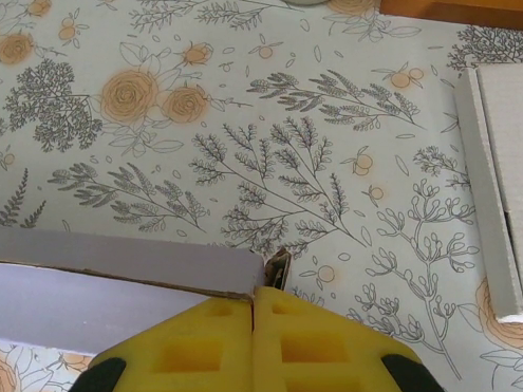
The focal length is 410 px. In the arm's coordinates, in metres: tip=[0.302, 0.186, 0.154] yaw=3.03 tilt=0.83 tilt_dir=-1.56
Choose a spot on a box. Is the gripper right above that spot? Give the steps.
Box: at (520, 111)
Spot straight below the gripper: (284, 316)
Error right in the image ≈ 0.130 m
Error up in the image ≈ 0.096 m
Image right, in the arm's axes = (cos(yaw), sin(yaw)) = (cos(3.03), sin(3.03)) = (-0.994, 0.111)
Image up, in the arm's axes = (-sin(yaw), cos(yaw)) = (-0.111, -0.994)
Move = error right · image right + error up · image up = 0.130 · (-0.994, 0.111) + 0.096 · (-0.111, -0.994) = (-0.140, -0.081) m
Target = tip + move = (0.302, 0.186) + (-0.140, -0.081) = (0.162, 0.105) m
Distance to move = √((-0.140)² + (-0.081)²) = 0.162 m
Lined up (within 0.02 m)? 0.162 ≥ 0.02, so no
